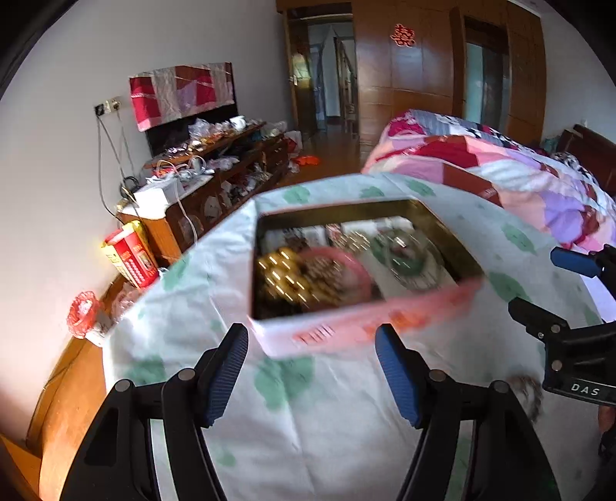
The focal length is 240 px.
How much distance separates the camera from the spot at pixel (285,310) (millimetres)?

Roughly 188 millimetres from the viewpoint.

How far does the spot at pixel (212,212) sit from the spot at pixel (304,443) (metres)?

Estimated: 1.318 metres.

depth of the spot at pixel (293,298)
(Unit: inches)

The depth is 7.2 inches.

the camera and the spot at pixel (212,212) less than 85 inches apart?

yes

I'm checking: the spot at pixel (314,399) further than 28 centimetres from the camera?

no

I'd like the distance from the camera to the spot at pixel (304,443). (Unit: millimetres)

About 124 millimetres from the camera.

